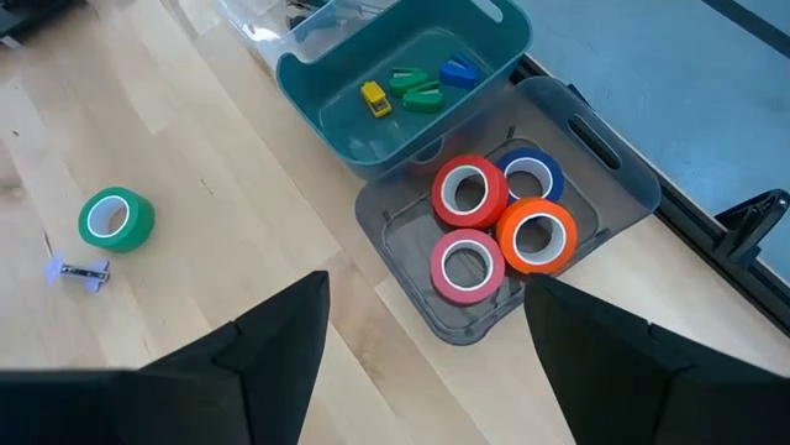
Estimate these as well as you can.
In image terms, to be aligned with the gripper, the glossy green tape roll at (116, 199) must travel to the right.
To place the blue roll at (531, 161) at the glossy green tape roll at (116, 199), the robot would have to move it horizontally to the left in the image.
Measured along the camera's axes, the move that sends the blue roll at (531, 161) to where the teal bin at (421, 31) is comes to 93 mm to the left, 151 mm up and 75 mm forward.
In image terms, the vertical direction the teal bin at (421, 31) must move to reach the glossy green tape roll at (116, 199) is down.
